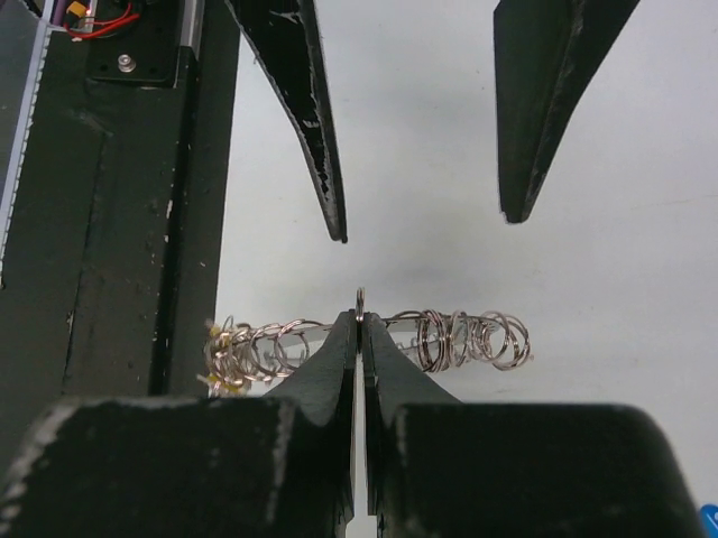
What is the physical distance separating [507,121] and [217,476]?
0.411 ft

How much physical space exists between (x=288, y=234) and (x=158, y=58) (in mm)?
192

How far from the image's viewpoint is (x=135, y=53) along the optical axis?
37.0 cm

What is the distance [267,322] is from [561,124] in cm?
26.8

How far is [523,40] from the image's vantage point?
113 millimetres

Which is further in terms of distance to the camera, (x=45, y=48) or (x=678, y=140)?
(x=678, y=140)

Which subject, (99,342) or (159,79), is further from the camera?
(159,79)

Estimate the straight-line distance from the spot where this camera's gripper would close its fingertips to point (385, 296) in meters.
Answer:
0.20

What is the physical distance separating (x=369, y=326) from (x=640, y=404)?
0.33 metres

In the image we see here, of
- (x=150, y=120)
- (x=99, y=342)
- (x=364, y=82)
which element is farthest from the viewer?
(x=364, y=82)

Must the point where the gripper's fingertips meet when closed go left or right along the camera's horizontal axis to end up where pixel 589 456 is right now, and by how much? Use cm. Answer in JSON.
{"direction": "right", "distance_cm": 1.8}

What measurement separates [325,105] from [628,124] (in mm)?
397

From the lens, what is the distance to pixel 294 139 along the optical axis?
37.2cm

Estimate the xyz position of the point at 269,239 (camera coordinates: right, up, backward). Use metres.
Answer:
(-0.076, 0.026, -0.352)

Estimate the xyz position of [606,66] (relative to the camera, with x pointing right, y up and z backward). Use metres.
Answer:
(0.231, 0.195, -0.414)

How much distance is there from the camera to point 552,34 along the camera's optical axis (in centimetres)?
10.1

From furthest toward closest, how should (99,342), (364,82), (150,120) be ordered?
(364,82)
(150,120)
(99,342)

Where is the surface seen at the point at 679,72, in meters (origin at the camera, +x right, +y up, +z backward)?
(0.304, 0.192, -0.419)

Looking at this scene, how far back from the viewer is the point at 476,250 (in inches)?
14.29

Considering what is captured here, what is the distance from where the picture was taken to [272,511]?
0.03 metres

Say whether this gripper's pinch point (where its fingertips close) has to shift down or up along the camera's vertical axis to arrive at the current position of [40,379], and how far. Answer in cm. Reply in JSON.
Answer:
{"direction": "down", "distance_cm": 6.1}

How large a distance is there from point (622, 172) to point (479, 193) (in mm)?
136

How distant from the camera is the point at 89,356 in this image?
31.9 cm

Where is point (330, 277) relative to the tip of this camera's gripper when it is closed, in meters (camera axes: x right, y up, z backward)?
(-0.026, 0.012, -0.200)

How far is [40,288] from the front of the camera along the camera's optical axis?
0.33m

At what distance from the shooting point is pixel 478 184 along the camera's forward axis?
0.38m
